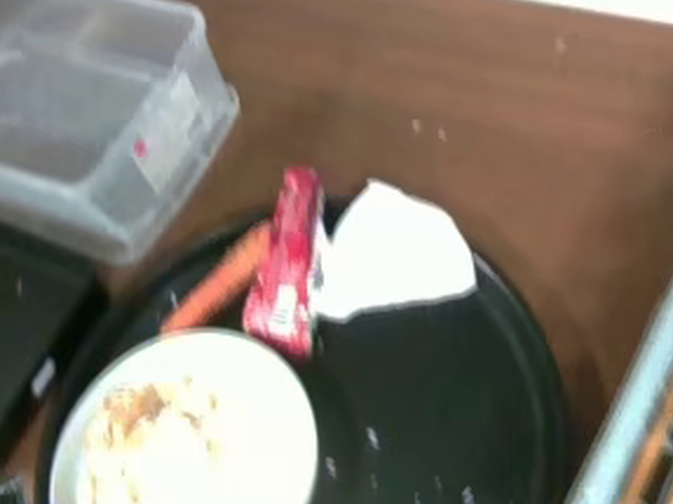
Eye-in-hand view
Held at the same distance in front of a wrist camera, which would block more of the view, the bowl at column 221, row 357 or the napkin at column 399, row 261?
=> the bowl
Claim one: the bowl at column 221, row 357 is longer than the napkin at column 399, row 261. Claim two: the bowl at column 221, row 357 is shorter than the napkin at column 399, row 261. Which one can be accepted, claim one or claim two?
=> claim one
